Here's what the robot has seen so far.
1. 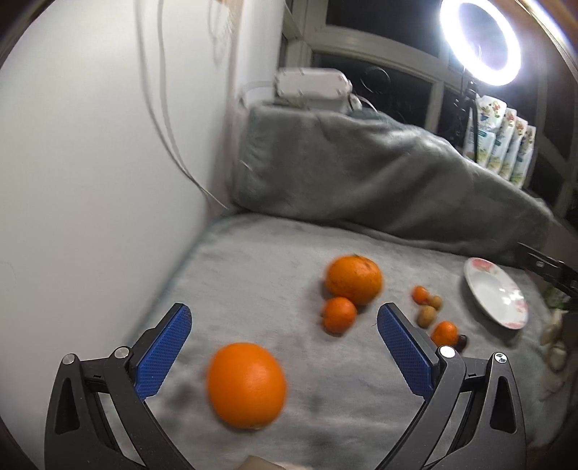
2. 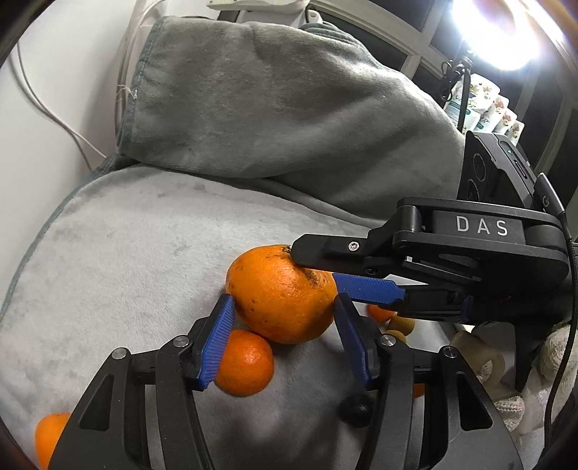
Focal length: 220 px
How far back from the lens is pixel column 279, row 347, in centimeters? Around 14.6 centimeters.
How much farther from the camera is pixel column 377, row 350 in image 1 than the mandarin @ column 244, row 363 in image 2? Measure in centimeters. 10.9 centimeters.
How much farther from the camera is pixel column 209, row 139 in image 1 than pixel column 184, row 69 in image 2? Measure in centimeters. 14.5 centimeters.
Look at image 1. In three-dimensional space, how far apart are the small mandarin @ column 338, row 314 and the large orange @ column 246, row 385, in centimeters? Around 12.6 centimeters.
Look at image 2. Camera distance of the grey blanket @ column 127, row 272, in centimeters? Around 13.8 centimeters.
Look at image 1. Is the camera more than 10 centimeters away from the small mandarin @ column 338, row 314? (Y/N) Y.
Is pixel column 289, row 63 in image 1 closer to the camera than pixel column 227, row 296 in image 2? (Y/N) N.
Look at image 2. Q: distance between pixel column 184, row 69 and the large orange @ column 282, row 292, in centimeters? Around 23.9 centimeters.
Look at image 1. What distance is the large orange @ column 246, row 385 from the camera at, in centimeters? Around 12.9 centimeters.
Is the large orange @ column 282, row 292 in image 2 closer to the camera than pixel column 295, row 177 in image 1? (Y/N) Y.
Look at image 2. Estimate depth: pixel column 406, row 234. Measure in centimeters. Around 6.4 centimeters.
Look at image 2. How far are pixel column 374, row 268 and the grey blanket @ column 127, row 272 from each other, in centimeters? Around 16.7 centimeters.
